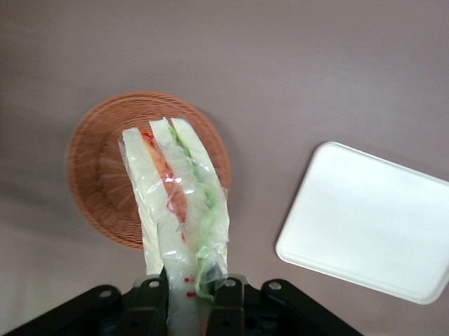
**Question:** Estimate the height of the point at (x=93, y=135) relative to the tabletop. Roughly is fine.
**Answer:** around 3 centimetres

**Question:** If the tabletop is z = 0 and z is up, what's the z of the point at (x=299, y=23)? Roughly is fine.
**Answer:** around 0 centimetres

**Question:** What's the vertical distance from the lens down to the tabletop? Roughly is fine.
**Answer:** around 53 centimetres

